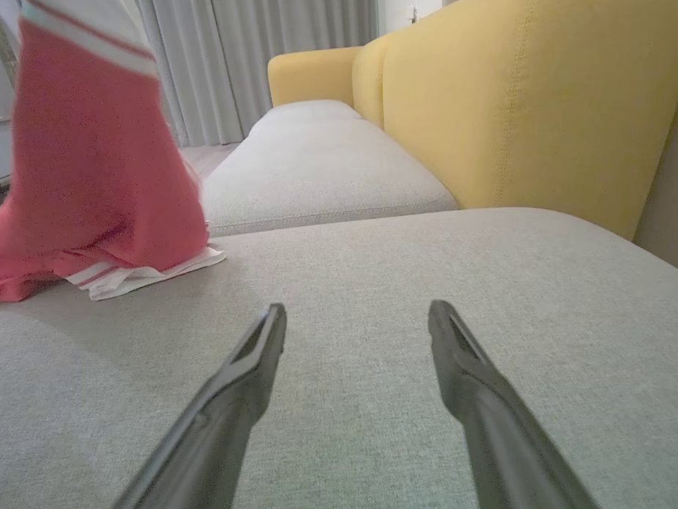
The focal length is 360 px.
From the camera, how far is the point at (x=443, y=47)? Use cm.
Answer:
around 77.6 cm
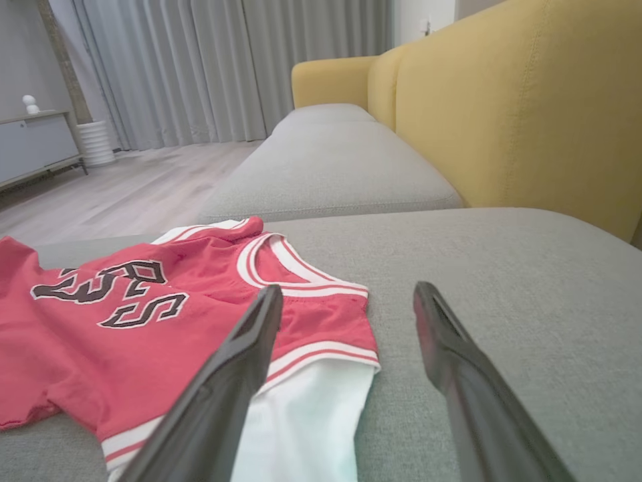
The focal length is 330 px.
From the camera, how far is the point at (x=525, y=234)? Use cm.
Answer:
around 37.0 cm
